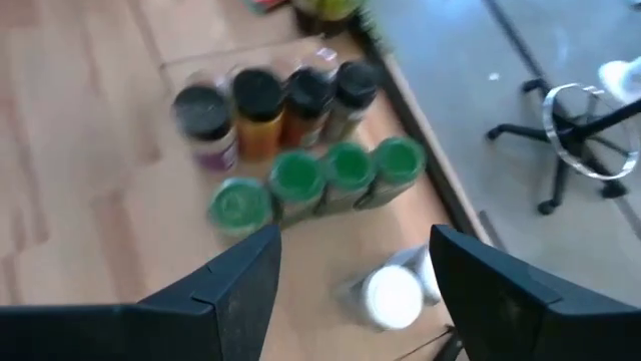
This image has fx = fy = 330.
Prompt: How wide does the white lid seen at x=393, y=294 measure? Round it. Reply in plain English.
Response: The white lid seen at x=393, y=294 is approximately 5 centimeters in width.

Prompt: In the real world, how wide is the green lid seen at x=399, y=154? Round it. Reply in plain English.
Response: Width-wise, the green lid seen at x=399, y=154 comes in at 5 centimeters.

